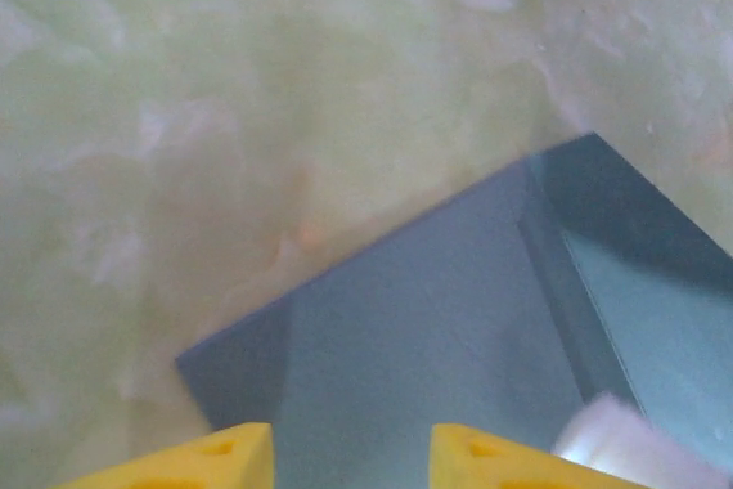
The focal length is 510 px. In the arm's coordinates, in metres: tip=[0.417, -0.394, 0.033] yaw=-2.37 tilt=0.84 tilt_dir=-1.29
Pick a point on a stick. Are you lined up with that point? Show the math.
Stick: at (653, 463)
Going straight down, the gripper lands at: (323, 410)
Offset right in the picture ≈ 0.055 m
Offset up in the picture ≈ -0.008 m
Picture right, in the arm's axes = (cos(yaw), sin(yaw)) = (cos(-2.37), sin(-2.37)) = (-0.717, -0.697)
Picture up, in the arm's axes = (-sin(yaw), cos(yaw)) = (0.697, -0.717)
Move = offset right × picture right + offset up × picture up = 0.055 × (-0.717, -0.697) + (-0.008) × (0.697, -0.717) = (-0.045, -0.033) m
Goal = tip + move = (0.417, -0.394) + (-0.045, -0.033) = (0.372, -0.427) m
Length of the move = √((-0.045)² + (-0.033)²) = 0.056 m
Lined up (within 0.02 m)? 0.056 ≥ 0.02, so no
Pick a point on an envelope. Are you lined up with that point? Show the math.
Envelope: at (435, 337)
Going straight down, the gripper lands at: (323, 410)
Offset right in the picture ≈ 0.028 m
Offset up in the picture ≈ 0.016 m
Picture right, in the arm's axes = (cos(yaw), sin(yaw)) = (cos(-2.37), sin(-2.37)) = (-0.717, -0.697)
Picture up, in the arm's axes = (-sin(yaw), cos(yaw)) = (0.697, -0.717)
Move = offset right × picture right + offset up × picture up = 0.028 × (-0.717, -0.697) + 0.016 × (0.697, -0.717) = (-0.009, -0.031) m
Goal = tip + move = (0.417, -0.394) + (-0.009, -0.031) = (0.408, -0.425) m
Length of the move = √((-0.009)² + (-0.031)²) = 0.032 m
Lined up (within 0.02 m)? 0.032 ≥ 0.02, so no
